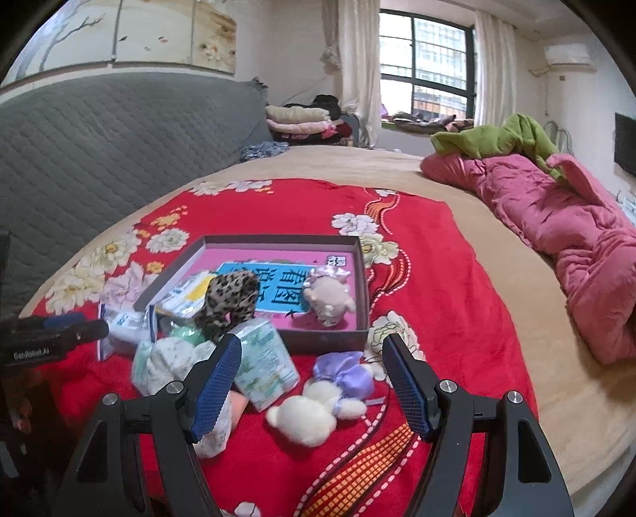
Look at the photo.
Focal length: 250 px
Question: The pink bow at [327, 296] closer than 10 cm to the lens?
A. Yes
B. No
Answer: B

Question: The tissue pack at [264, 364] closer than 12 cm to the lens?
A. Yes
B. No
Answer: B

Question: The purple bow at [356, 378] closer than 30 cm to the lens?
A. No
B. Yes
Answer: B

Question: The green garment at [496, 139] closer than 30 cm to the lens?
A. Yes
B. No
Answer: B

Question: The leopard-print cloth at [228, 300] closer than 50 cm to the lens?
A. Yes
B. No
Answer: A

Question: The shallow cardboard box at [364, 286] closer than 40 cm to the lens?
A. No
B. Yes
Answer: B

